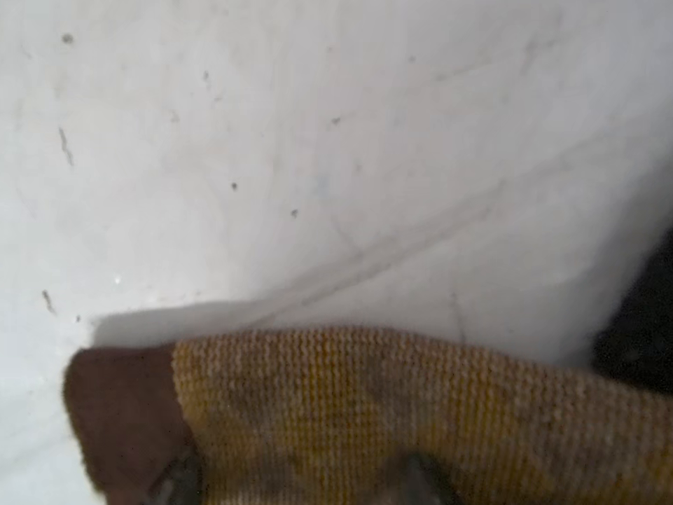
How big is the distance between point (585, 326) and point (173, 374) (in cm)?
7.5

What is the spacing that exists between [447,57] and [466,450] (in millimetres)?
61

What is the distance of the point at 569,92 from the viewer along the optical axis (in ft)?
0.241

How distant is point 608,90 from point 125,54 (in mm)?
77

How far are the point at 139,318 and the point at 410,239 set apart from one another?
55 mm

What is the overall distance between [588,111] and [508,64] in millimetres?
14

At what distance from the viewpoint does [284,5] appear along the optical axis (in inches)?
2.80

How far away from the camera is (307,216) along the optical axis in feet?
0.272

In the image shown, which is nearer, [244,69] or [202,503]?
[244,69]

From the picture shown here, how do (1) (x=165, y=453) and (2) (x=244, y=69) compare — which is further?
(1) (x=165, y=453)

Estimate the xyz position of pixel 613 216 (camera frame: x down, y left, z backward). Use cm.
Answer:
(-0.6, -4.4, -8.0)

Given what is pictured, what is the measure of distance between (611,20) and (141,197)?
0.263ft

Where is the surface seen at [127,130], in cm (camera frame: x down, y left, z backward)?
(-2.0, 3.7, -7.9)

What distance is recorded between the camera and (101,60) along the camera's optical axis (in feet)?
0.248

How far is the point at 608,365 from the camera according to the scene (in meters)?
0.086

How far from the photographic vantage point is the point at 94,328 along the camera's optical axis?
94mm

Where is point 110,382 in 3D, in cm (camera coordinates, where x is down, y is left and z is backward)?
(2.4, 4.7, -9.5)

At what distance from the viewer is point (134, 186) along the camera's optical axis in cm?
8.3

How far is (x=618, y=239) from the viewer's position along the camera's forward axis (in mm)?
81

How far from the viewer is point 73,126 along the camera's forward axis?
0.262 ft
